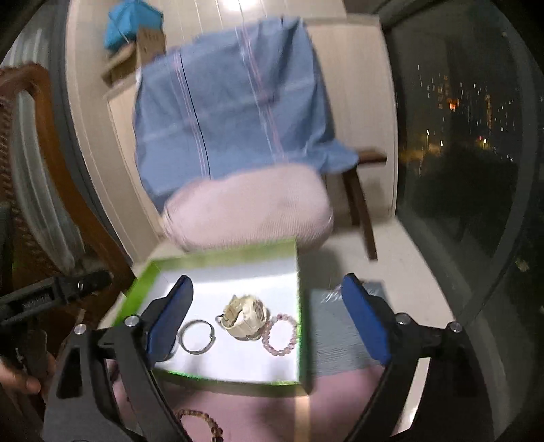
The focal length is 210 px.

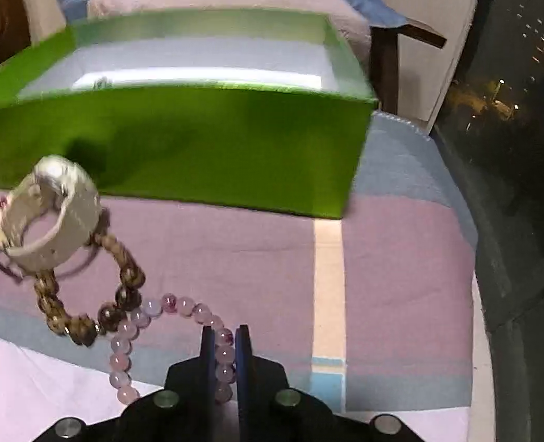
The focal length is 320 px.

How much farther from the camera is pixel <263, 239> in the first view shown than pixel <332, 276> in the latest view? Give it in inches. 7.0 in
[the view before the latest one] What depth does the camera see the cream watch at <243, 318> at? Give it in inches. 9.7 in
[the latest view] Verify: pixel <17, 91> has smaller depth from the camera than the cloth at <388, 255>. nope
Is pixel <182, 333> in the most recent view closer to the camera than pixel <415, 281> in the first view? yep
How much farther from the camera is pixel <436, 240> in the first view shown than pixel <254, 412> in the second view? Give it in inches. 23.5 in
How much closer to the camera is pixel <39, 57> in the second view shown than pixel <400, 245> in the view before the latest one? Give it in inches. 26.1 in
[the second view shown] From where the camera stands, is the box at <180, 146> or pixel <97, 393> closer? pixel <97, 393>
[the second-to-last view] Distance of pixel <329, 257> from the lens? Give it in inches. 37.5 in
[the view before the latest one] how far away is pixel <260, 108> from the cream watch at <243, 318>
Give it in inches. 33.5 in
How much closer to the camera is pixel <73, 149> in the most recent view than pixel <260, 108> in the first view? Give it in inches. 26.8 in
